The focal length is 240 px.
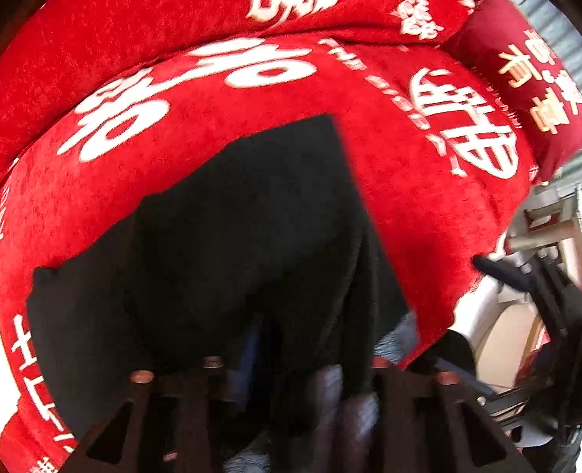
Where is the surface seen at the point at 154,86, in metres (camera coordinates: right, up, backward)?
(-0.182, 0.204, -0.235)

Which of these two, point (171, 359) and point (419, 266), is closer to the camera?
point (171, 359)

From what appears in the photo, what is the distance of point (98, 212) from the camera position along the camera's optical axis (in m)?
0.17

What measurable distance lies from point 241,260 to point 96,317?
0.350ft

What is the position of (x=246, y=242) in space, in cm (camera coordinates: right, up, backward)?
(-2.3, -0.3, -12.1)

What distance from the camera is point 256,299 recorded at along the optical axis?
11.8cm

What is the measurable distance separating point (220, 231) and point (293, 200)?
43 mm

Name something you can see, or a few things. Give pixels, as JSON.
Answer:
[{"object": "darker red cushion", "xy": [527, 83]}]

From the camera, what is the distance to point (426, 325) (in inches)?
7.96

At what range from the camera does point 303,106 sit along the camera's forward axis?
0.24 m

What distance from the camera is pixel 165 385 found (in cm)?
6.1

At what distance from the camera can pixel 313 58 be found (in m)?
0.29

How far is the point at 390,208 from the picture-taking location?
0.22 metres

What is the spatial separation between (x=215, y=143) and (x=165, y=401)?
0.21m

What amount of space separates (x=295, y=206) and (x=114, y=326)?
0.13 meters

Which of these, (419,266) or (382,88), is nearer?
(419,266)

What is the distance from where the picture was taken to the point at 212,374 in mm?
70
